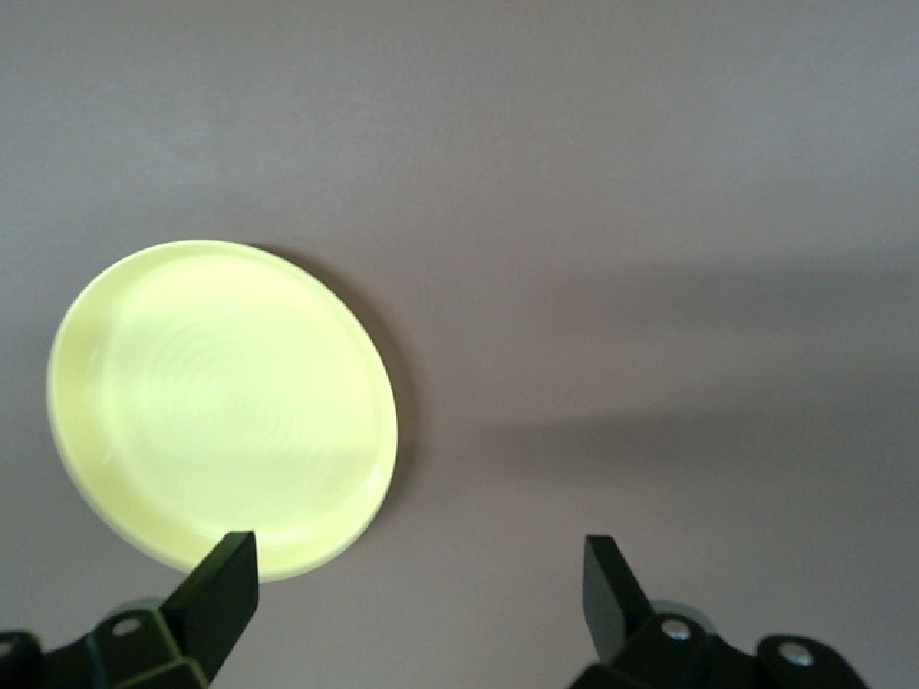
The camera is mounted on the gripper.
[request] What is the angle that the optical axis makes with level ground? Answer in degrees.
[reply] 75°.
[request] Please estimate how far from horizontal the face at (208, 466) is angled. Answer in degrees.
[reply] 1°.
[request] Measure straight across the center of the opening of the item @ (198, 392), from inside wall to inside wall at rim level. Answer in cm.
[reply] 17.8 cm.
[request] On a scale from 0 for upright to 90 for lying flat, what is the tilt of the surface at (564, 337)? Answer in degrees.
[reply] 90°.
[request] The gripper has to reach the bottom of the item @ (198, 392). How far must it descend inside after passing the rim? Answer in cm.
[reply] 1.3 cm.
